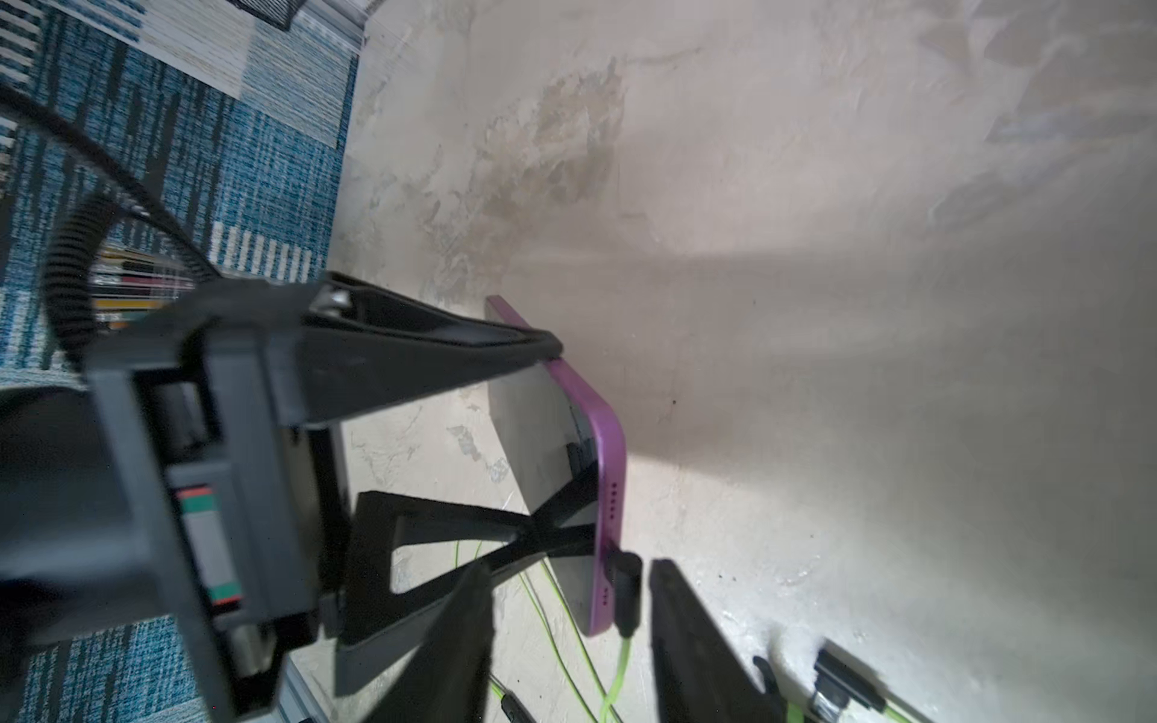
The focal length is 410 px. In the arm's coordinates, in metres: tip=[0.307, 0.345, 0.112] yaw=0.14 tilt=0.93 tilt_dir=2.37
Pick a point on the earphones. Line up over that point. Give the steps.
Earphones: at (627, 603)
Where the gripper would land: (610, 575)
Error right in the picture: about 0.002 m
Error up in the picture: about -0.007 m
Picture right, in the arm's axes = (cos(yaw), sin(yaw)) = (cos(0.14), sin(0.14)) = (0.990, 0.140)
Picture up, in the arm's axes = (-sin(yaw), cos(yaw)) = (-0.140, 0.990)
Move = error right * picture right + error up * picture up = 0.002 * (0.990, 0.140) + (-0.007) * (-0.140, 0.990) = (0.003, -0.007) m
Goal = tip + move = (0.307, 0.345) + (0.003, -0.007) = (0.310, 0.338) m
Length of the move = sqrt(0.003^2 + (-0.007)^2) = 0.008 m
Already lined up (within 0.02 m)? 0.008 < 0.02, so yes
